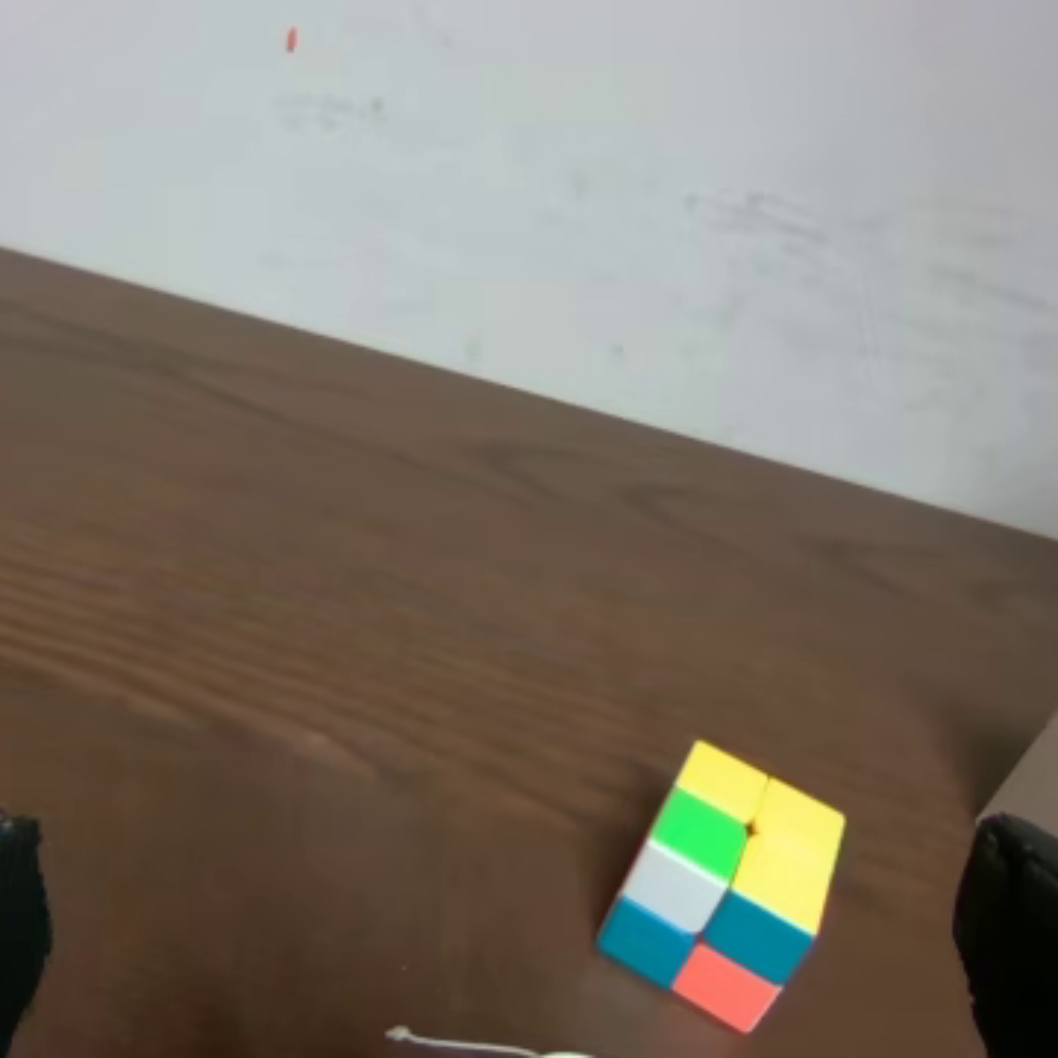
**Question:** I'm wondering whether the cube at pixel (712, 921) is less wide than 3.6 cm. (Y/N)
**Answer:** N.

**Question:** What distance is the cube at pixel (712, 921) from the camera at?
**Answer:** 10.2 in.

